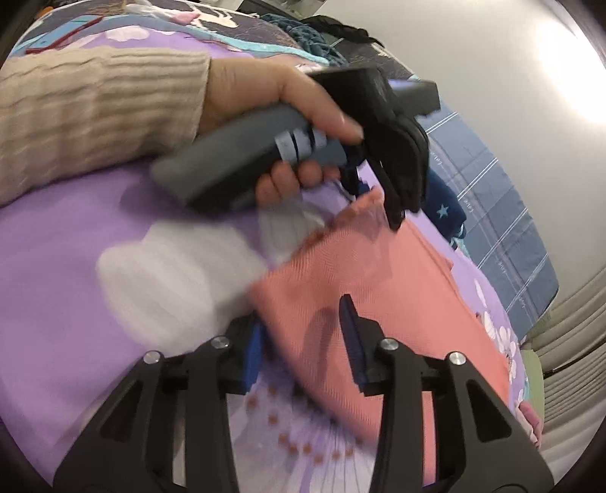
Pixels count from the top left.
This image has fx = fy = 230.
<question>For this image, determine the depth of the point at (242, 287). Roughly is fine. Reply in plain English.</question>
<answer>Roughly 11 cm from the viewpoint.</answer>
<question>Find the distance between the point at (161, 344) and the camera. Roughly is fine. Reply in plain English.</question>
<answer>Somewhere near 8 cm.</answer>
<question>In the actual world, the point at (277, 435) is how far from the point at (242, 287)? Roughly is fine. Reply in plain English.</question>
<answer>8 cm or so.</answer>
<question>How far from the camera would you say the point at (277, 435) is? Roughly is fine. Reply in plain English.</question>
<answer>8 cm or so.</answer>
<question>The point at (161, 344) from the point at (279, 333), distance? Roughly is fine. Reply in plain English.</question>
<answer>About 5 cm.</answer>
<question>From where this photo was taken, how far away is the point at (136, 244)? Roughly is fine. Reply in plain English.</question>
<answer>Estimated at 9 cm.</answer>
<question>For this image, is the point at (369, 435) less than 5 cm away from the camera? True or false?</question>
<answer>false</answer>
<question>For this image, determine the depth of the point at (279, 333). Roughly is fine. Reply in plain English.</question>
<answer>Approximately 10 cm.</answer>
